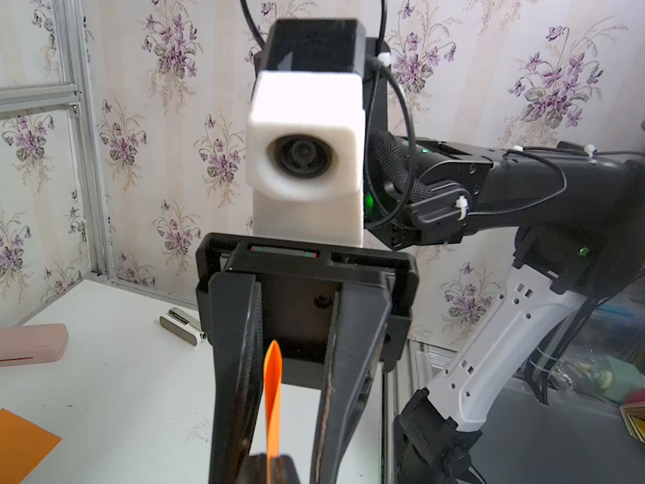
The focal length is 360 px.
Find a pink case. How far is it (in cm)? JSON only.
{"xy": [11, 344], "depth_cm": 63.9}
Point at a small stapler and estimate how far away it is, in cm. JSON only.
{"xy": [181, 326], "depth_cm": 73.5}
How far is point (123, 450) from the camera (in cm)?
53.1
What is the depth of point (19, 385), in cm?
60.4
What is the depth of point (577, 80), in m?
0.556
